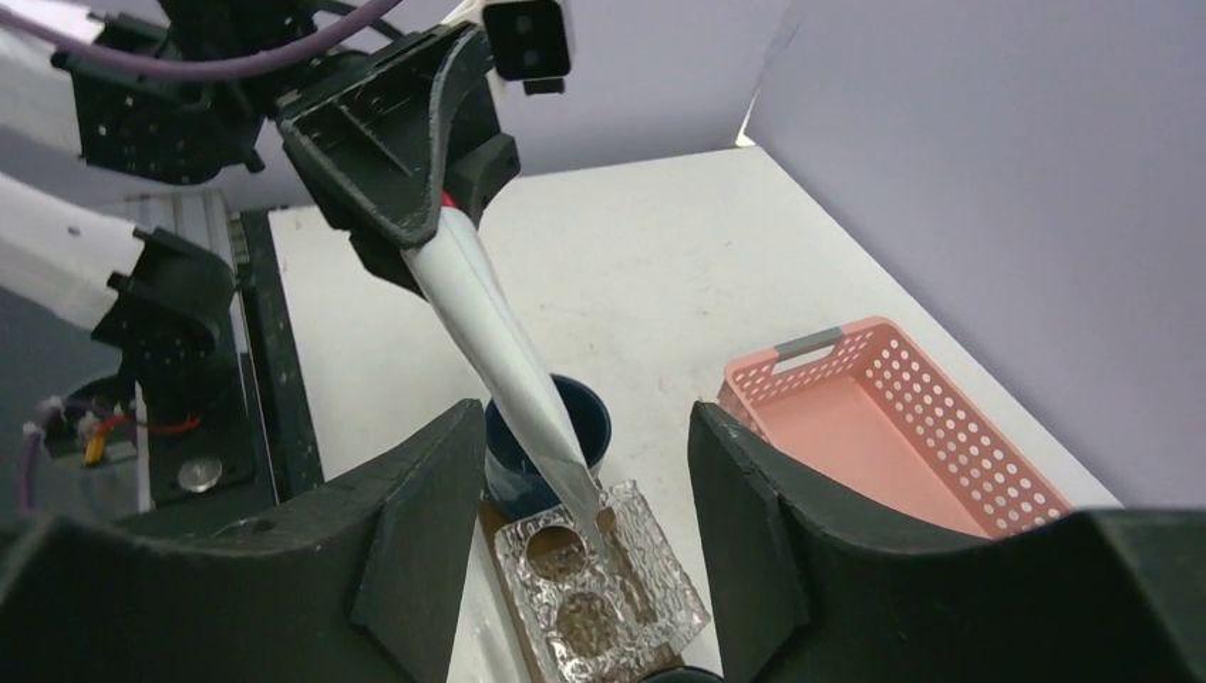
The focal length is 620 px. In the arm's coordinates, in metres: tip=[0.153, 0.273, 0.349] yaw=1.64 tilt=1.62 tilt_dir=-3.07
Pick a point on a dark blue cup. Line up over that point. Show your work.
Dark blue cup: pixel (521, 494)
Going straight down, the gripper lands: below the image
Error right in the image ~ -0.007 m
Error up in the image ~ 0.126 m
Image right, in the arm's axes = (cos(yaw), sin(yaw)) = (cos(1.64), sin(1.64)) = (-0.069, 0.998)
Image up, in the arm's axes = (-sin(yaw), cos(yaw)) = (-0.998, -0.069)
Move = error right * image right + error up * image up = -0.007 * (-0.069, 0.998) + 0.126 * (-0.998, -0.069) = (-0.125, -0.016) m
Target = tip + move = (0.153, 0.273) + (-0.125, -0.016) = (0.028, 0.257) m
Length of the move = sqrt((-0.125)**2 + (-0.016)**2) = 0.126 m
Lined up already (within 0.02 m)? 0.126 >= 0.02, so no
